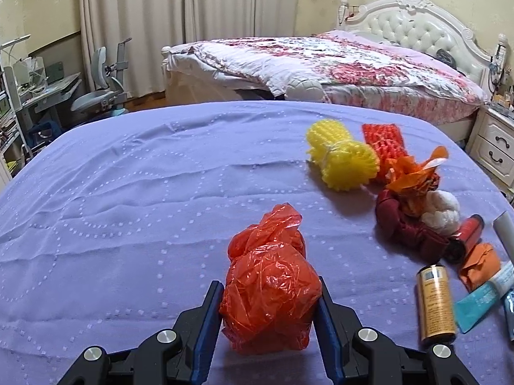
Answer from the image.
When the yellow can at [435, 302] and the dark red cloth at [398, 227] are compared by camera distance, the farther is the dark red cloth.
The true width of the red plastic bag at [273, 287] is 4 cm.
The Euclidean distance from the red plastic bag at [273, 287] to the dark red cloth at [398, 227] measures 12 cm.
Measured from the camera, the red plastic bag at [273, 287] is 9 cm away.
